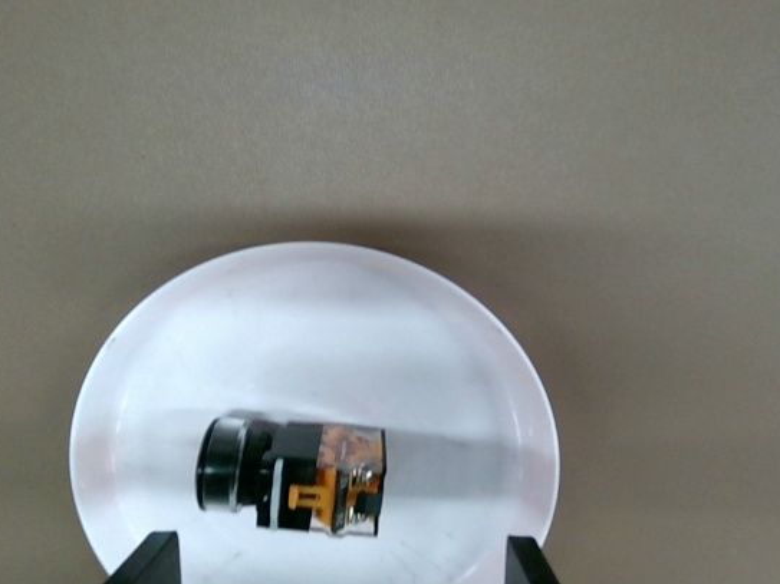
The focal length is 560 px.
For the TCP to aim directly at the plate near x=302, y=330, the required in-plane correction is 20 mm to the left and 60 mm up.
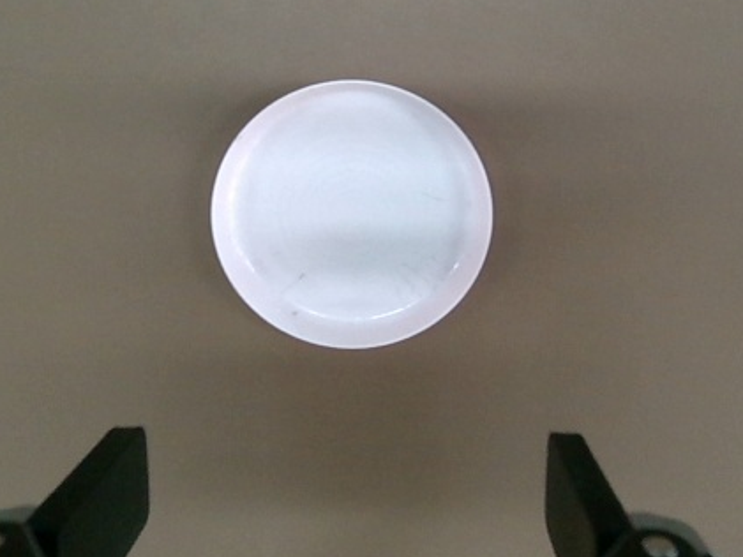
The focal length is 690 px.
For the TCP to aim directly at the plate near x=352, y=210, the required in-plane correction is 18 mm to the left and 17 mm up.
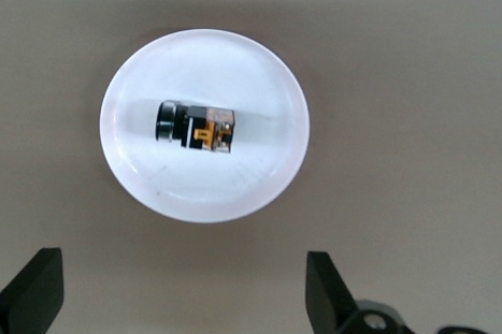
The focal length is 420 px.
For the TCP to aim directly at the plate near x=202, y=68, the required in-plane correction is 1 mm to the right and 73 mm up.
